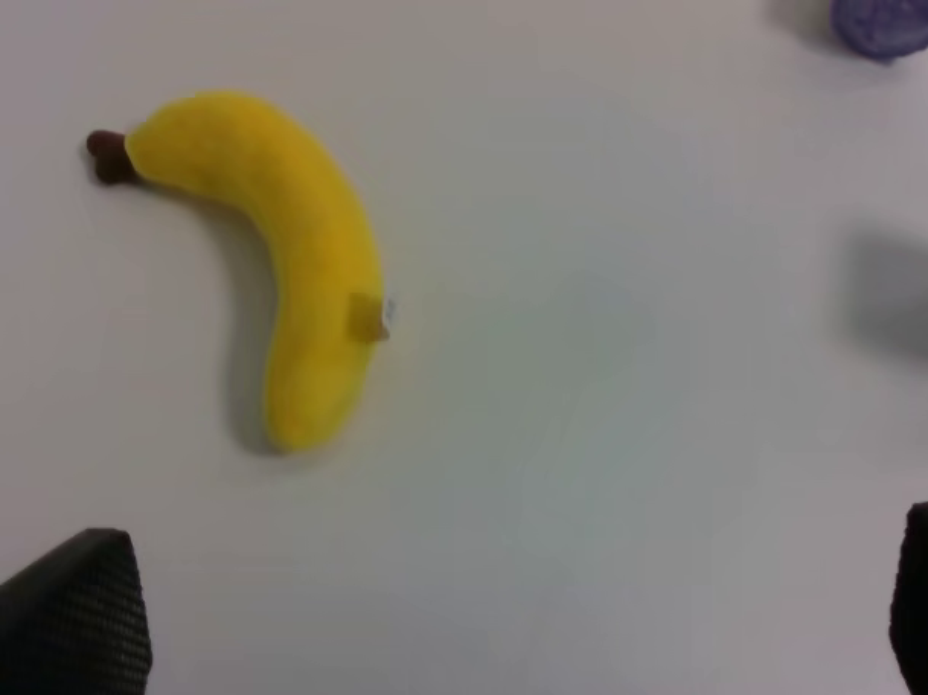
gap between jaw tips and the banana?
Answer: 0.271 metres from the fingertips.
